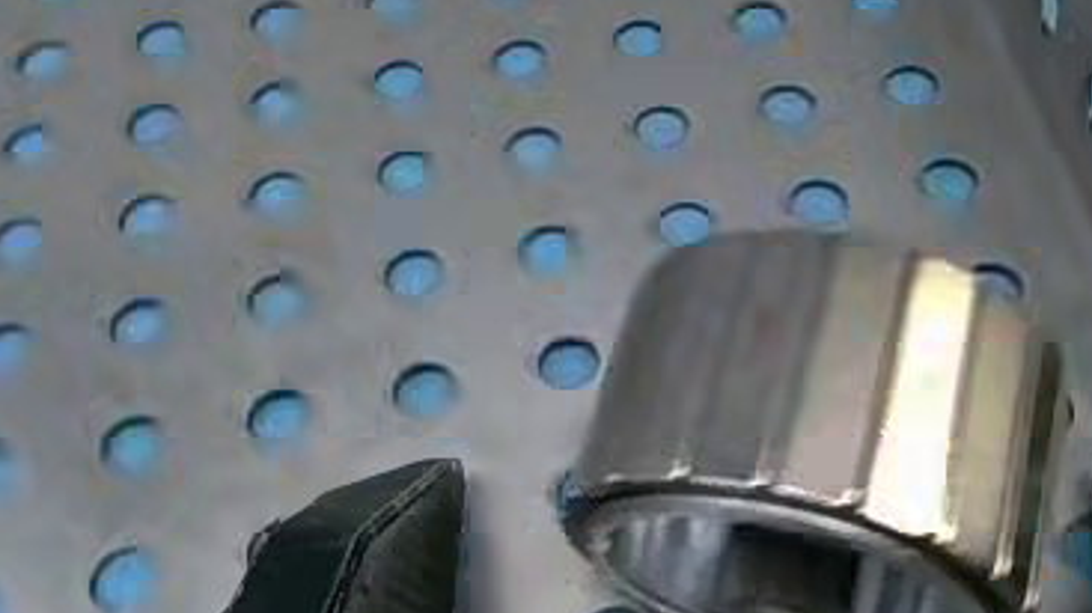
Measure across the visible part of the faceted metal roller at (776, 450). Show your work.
Real span ≈ 3.2 cm
Endpoints: (596, 414), (1042, 503)
Span in the image = √((1042 - 596)² + (503 - 414)²) = 455 px
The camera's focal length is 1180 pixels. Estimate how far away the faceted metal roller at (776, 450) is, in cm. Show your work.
Depth = focal length · real span / span in the image = 1180 · 3.2 / 455 = 8.3 cm
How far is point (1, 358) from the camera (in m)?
0.122
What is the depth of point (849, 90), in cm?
13.2
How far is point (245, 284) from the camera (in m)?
0.125
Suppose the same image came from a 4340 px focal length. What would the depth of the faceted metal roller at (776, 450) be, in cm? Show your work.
Depth = focal length · real span / span in the image = 4340 · 3.2 / 455 = 30.5 cm
